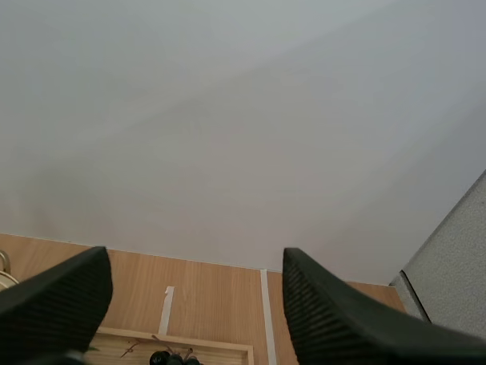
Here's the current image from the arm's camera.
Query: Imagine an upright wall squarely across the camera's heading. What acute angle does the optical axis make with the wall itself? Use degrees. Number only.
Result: 53
